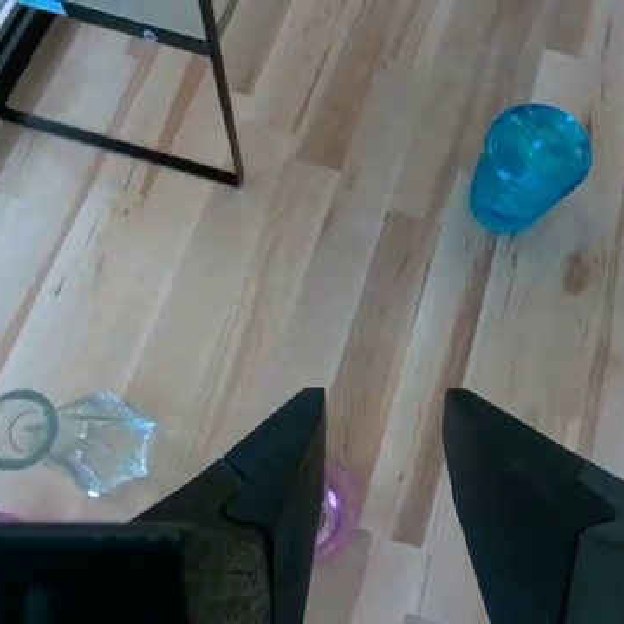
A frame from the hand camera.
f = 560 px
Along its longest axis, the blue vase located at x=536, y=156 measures ninety-eight millimetres.
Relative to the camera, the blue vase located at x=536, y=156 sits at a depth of three hundred fifty-eight millimetres.
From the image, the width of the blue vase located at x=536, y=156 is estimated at sixty-six millimetres.
